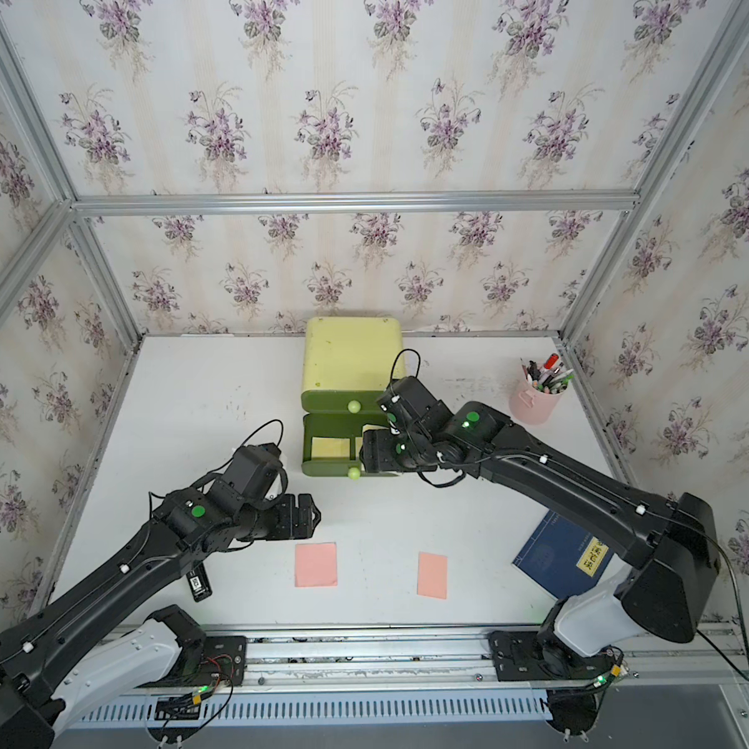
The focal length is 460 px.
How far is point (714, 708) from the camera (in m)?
0.725
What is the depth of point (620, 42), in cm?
78.6
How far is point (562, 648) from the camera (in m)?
0.650
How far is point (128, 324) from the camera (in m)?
1.203
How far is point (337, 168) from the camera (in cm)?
94.3
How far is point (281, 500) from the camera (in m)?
0.687
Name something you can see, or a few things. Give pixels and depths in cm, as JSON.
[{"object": "large pink sticky note", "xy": [316, 565], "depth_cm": 84.7}, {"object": "small pink sticky note", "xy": [431, 567], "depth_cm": 85.4}, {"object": "dark blue notebook", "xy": [550, 557], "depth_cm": 84.7}, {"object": "pens in cup", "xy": [551, 376], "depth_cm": 101.5}, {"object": "pink pen holder cup", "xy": [528, 404], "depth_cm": 99.8}]
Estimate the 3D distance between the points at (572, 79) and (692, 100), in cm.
21.3
